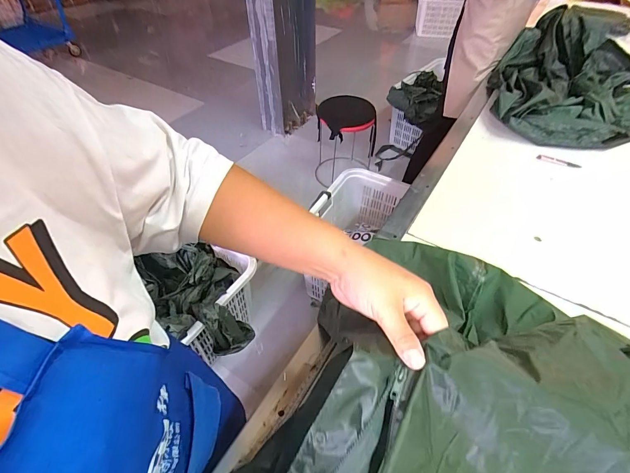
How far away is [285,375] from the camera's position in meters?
0.51

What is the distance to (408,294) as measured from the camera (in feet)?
0.94

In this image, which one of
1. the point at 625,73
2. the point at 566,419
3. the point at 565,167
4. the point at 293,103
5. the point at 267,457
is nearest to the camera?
the point at 566,419

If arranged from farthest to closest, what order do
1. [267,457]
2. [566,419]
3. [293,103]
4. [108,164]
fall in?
[293,103] > [267,457] > [566,419] > [108,164]

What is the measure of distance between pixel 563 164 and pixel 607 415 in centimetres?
84.6

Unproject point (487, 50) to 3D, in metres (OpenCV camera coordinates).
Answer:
(0.732, -0.788, 1.394)

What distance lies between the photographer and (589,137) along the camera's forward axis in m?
0.97

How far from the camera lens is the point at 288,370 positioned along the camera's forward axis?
1.674ft

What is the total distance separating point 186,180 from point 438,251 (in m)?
0.46

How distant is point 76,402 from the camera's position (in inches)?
6.69

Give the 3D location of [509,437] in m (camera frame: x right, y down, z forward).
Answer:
(0.165, 0.170, 0.279)

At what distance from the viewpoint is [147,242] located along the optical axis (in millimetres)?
323

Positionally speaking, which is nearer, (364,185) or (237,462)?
(237,462)

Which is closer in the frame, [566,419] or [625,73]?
[566,419]

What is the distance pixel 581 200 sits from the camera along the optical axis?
0.90 metres

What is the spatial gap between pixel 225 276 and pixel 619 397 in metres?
1.08

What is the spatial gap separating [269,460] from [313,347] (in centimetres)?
16.9

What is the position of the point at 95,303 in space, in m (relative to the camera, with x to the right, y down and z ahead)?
(-0.129, 0.039, 0.192)

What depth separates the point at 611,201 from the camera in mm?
884

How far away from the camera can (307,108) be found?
2591 millimetres

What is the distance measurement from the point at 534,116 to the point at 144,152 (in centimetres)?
114.6

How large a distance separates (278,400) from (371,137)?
1.88m

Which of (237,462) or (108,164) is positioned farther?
(237,462)
